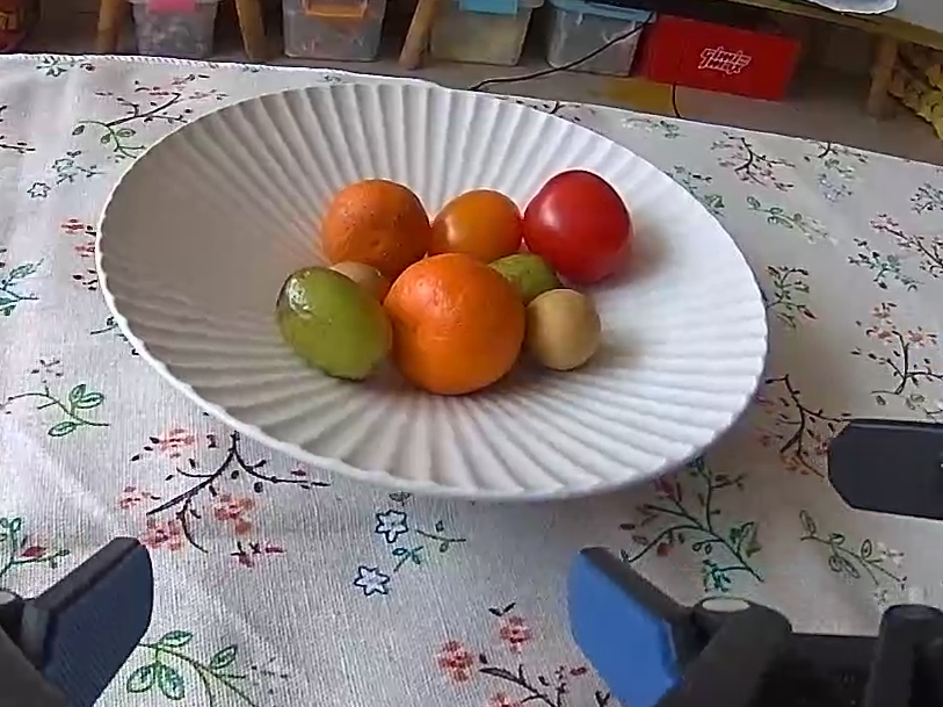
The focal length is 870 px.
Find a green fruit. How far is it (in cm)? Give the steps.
Location: (332, 322)
Edge pixels: (283, 286), (382, 360)
Apparent size = √((382 - 283)² + (360 - 286)²) = 124 px
Real size ≈ 3.4 cm
Distance from the camera = focal length × real size / apparent size = 870 × 3.4 / 124 = 23.9 cm
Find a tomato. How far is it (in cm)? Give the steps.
Location: (577, 222)
Edge pixels: (539, 191), (624, 264)
Apparent size = √((624 - 539)² + (264 - 191)²) = 112 px
Real size ≈ 3.8 cm
Distance from the camera = focal length × real size / apparent size = 870 × 3.8 / 112 = 29.5 cm
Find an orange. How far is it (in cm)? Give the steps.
Location: (455, 316)
Edge pixels: (444, 255), (469, 393)
Apparent size = √((469 - 444)² + (393 - 255)²) = 140 px
Real size ≈ 4.1 cm
Distance from the camera = focal length × real size / apparent size = 870 × 4.1 / 140 = 25.5 cm
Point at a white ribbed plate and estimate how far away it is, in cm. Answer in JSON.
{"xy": [216, 211], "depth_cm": 29.0}
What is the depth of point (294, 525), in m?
0.229
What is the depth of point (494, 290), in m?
0.248
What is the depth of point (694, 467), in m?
0.256
